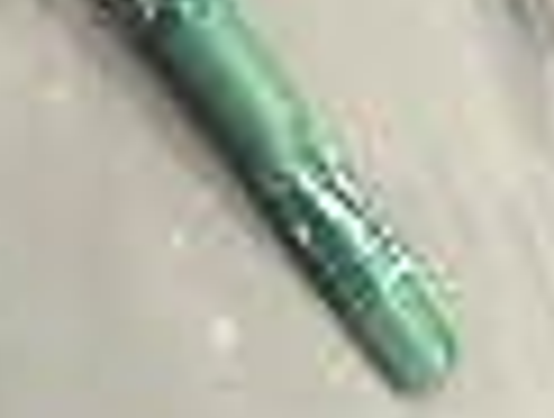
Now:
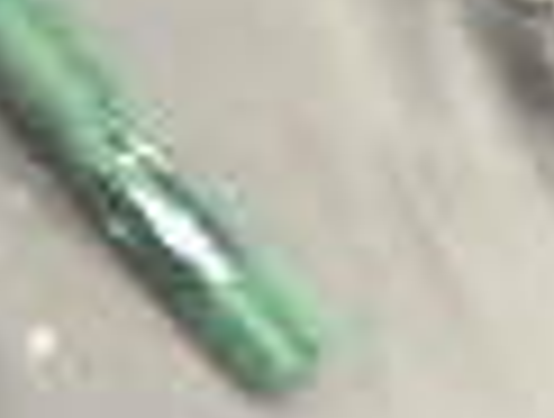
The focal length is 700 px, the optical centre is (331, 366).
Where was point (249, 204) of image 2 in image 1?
[398, 222]
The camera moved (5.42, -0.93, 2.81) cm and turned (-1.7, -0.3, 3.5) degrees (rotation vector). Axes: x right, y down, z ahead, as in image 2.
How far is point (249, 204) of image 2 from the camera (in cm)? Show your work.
In image 1: (398, 222)
Lens distortion: small
Corrected for the turn = (398, 222) rotated by (1.7, 0.3, -3.5) degrees = (393, 196)
Disparity in x = 393 - 249 = 144 px
Pixels from centre = 393 - 331 = 62 px
Depth = (focal length * move right - pixels from centre * move ahead) / disparity = (700 * 5.42 - 62 * 2.81) / 144 = (3794 - 174.22) / 144 = 3619.78 / 144 = 25.1 cm
